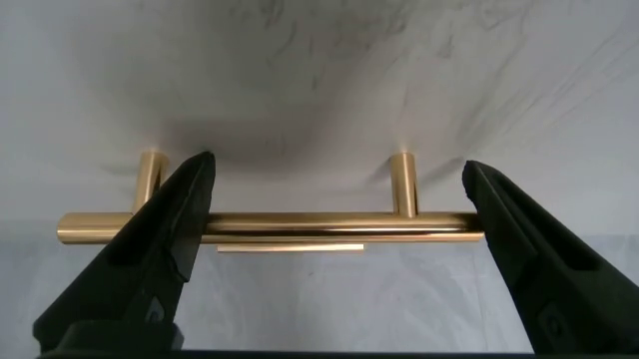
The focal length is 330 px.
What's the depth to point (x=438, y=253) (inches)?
18.1 inches
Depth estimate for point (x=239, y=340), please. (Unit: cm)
42.3 centimeters
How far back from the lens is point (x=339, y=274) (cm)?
44.9 centimeters
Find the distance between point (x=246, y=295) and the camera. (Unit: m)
0.438 meters
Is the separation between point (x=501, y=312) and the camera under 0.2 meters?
no
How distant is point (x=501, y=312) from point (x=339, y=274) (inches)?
9.0 inches
